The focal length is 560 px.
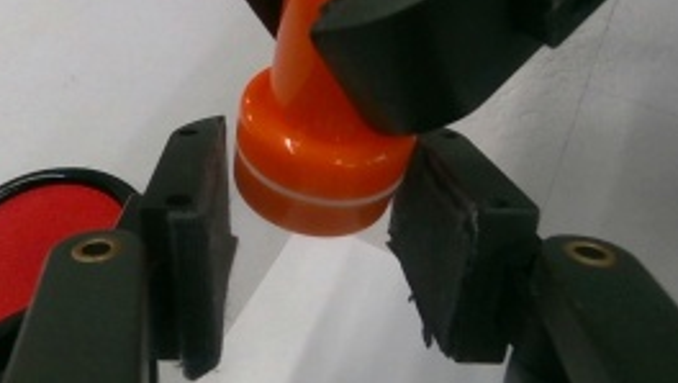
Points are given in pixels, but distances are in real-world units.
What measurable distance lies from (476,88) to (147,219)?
48mm

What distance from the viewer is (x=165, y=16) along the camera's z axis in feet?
0.777

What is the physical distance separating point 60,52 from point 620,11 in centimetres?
23.4

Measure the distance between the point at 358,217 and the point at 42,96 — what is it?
0.172m

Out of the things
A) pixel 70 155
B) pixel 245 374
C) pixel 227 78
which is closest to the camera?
pixel 245 374

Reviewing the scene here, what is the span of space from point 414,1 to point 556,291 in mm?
41

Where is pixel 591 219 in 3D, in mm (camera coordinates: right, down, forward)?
(80, 9, 188)

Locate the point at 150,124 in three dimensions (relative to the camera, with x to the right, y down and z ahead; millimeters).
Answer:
(-71, -25, 202)

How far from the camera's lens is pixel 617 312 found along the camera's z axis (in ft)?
0.228

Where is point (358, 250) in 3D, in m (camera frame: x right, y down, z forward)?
(0.005, 0.019, 0.176)

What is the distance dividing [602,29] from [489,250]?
0.632ft

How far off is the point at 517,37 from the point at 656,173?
0.152 metres

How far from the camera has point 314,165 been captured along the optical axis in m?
0.083

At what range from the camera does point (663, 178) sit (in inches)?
7.82

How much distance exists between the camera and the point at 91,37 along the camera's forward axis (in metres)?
0.228

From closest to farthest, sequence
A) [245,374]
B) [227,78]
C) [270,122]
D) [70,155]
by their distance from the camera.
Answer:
[270,122]
[245,374]
[70,155]
[227,78]

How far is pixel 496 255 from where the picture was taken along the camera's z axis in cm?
8.5

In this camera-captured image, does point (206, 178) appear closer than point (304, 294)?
Yes

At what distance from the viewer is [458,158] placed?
9.9 centimetres

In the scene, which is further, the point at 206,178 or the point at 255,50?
the point at 255,50

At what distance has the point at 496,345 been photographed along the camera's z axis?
9.0 centimetres

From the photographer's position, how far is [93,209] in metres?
0.166

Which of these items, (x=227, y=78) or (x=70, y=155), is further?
(x=227, y=78)
